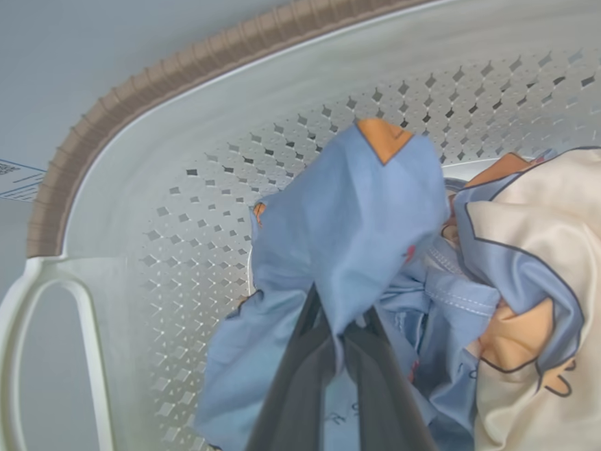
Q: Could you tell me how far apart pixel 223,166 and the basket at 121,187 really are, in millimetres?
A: roughly 44 millimetres
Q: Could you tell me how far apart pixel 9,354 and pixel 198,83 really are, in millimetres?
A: roughly 113 millimetres
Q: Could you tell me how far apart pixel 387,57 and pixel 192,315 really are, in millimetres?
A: roughly 159 millimetres
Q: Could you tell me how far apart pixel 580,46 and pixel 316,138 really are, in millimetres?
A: roughly 110 millimetres
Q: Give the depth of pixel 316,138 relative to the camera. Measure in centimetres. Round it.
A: roughly 17 centimetres
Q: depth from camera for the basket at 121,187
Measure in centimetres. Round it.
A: roughly 15 centimetres
